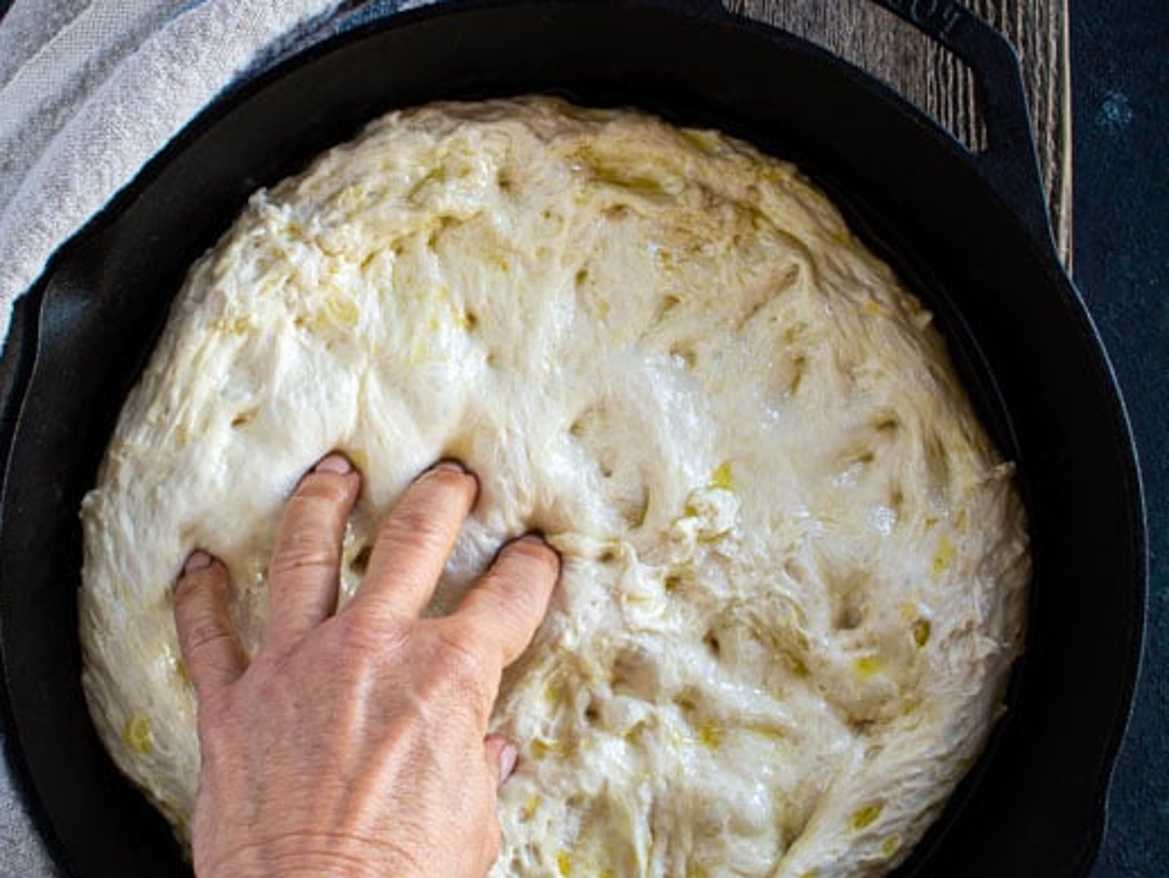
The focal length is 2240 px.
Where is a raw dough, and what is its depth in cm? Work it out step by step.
Pixel: (651, 484)
Edge pixels: (238, 226), (942, 795)
Size in the image = sqrt((942 - 238)^2 + (795 - 226)^2) = 905 px
Real size: about 25.3 cm
Distance = focal length * real size / size in the image = 2240 * 25.3 / 905 = 62.6 cm
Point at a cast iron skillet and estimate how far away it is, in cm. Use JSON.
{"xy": [1009, 384], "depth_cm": 65.2}
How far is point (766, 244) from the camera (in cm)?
63.4
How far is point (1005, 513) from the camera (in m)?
0.638
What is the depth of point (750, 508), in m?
0.625
